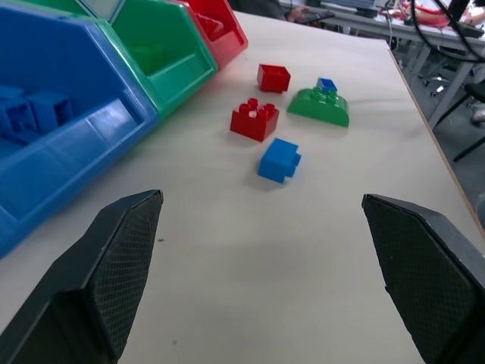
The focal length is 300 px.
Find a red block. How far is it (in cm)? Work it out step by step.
Pixel: (273, 77)
Edge pixels: (258, 77), (290, 80)
Apparent size = √((290 − 258)² + (80 − 77)²) = 32 px
Real size ≈ 3.5 cm
Distance = focal length × real size / apparent size = 300 × 3.5 / 32 = 32.8 cm
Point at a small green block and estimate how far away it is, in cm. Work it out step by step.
Pixel: (312, 102)
Edge pixels: (294, 97), (348, 111)
Apparent size = √((348 − 294)² + (111 − 97)²) = 56 px
Real size ≈ 5.4 cm
Distance = focal length × real size / apparent size = 300 × 5.4 / 56 = 28.9 cm
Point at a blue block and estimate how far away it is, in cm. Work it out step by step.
Pixel: (280, 161)
Edge pixels: (263, 155), (296, 167)
Apparent size = √((296 − 263)² + (167 − 155)²) = 35 px
Real size ≈ 2.4 cm
Distance = focal length × real size / apparent size = 300 × 2.4 / 35 = 20.6 cm
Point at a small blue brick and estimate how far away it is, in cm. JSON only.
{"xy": [51, 108], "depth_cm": 17.3}
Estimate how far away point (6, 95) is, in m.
0.18
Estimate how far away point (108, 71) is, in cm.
16.8
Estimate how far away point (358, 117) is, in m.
0.31
